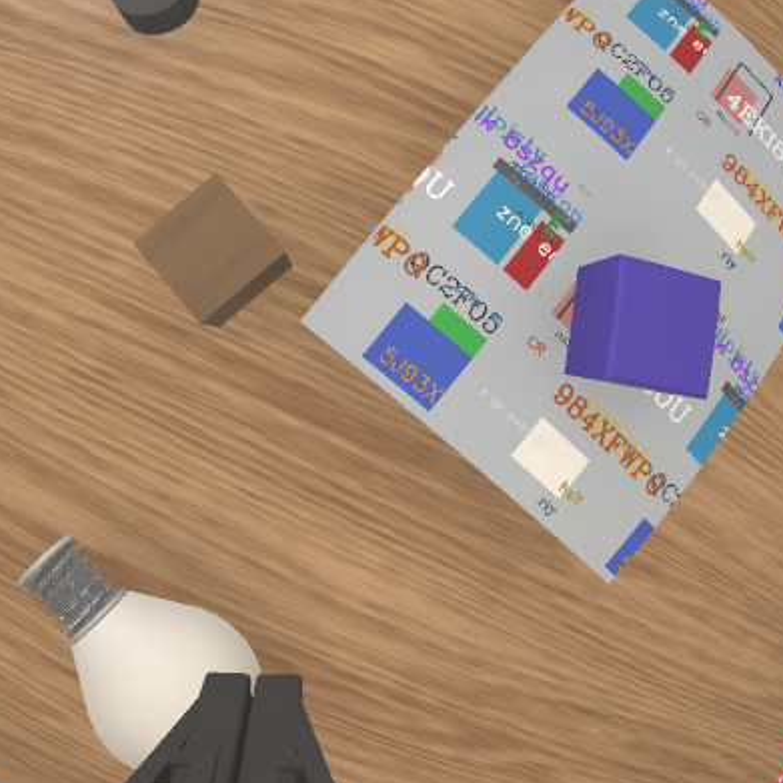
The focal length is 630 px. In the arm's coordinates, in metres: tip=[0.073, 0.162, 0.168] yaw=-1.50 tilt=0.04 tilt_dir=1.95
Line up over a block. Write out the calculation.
Block: pixel (643, 327)
Going straight down, the gripper lands at: (291, 532)
Error right in the picture ≈ 0.087 m
Error up in the picture ≈ 0.068 m
Picture right, in the arm's axes = (cos(yaw), sin(yaw)) = (cos(-1.50), sin(-1.50)) = (0.071, -0.997)
Picture up, in the arm's axes = (-sin(yaw), cos(yaw)) = (0.997, 0.071)
Move = error right · picture right + error up · picture up = 0.087 · (0.071, -0.997) + 0.068 · (0.997, 0.071) = (0.074, -0.082) m
New position = tip + move = (0.073, 0.162) + (0.074, -0.082) = (0.147, 0.080) m
Distance to move = √(0.074² + (-0.082)²) = 0.110 m
Lined up before the move (within 0.02 m)? 0.110 ≥ 0.02, so no
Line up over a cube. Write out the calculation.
Cube: pixel (213, 253)
Going straight down, the gripper lands at: (291, 532)
Error right in the picture ≈ -0.020 m
Error up in the picture ≈ 0.088 m
Picture right, in the arm's axes = (cos(yaw), sin(yaw)) = (cos(-1.50), sin(-1.50)) = (0.071, -0.997)
Picture up, in the arm's axes = (-sin(yaw), cos(yaw)) = (0.997, 0.071)
Move = error right · picture right + error up · picture up = -0.020 · (0.071, -0.997) + 0.088 · (0.997, 0.071) = (0.086, 0.026) m
New position = tip + move = (0.073, 0.162) + (0.086, 0.026) = (0.159, 0.188) m
Distance to move = √(0.086² + 0.026²) = 0.090 m
Lined up before the move (within 0.02 m)? 0.090 ≥ 0.02, so no
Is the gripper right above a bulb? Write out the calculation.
Bulb: pixel (133, 649)
Going straight down, the gripper lands at: (291, 532)
Error right in the picture ≈ -0.043 m
Error up in the picture ≈ -0.023 m
Picture right, in the arm's axes = (cos(yaw), sin(yaw)) = (cos(-1.50), sin(-1.50)) = (0.071, -0.997)
Picture up, in the arm's axes = (-sin(yaw), cos(yaw)) = (0.997, 0.071)
Move = error right · picture right + error up · picture up = -0.043 · (0.071, -0.997) + (-0.023) · (0.997, 0.071) = (-0.026, 0.041) m
New position = tip + move = (0.073, 0.162) + (-0.026, 0.041) = (0.047, 0.203) m
Distance to move = √((-0.026)² + 0.041²) = 0.049 m
Lined up (within 0.02 m)? 0.049 ≥ 0.02, so no
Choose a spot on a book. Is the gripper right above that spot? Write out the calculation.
Book: pixel (571, 189)
Going straight down, the gripper lands at: (291, 532)
Error right in the picture ≈ 0.081 m
Error up in the picture ≈ 0.109 m
Picture right, in the arm's axes = (cos(yaw), sin(yaw)) = (cos(-1.50), sin(-1.50)) = (0.071, -0.997)
Picture up, in the arm's axes = (-sin(yaw), cos(yaw)) = (0.997, 0.071)
Move = error right · picture right + error up · picture up = 0.081 · (0.071, -0.997) + 0.109 · (0.997, 0.071) = (0.114, -0.073) m
New position = tip + move = (0.073, 0.162) + (0.114, -0.073) = (0.187, 0.089) m
Distance to move = √(0.114² + (-0.073)²) = 0.135 m
Lined up (within 0.02 m)? 0.135 ≥ 0.02, so no
